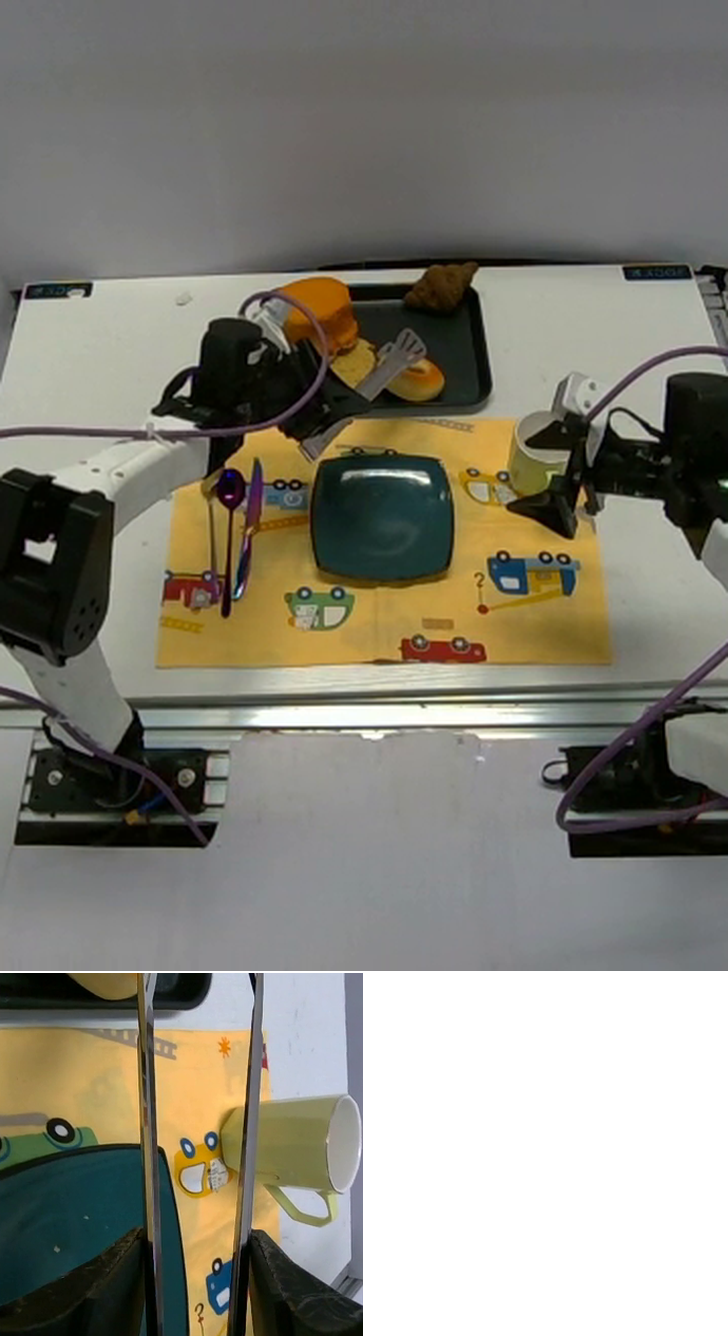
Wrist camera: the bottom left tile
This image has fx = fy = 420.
L/R of the pale green mug @ (295, 1145) w.r.t. gripper: right
depth of the pale green mug @ (295, 1145): 33.7 centimetres
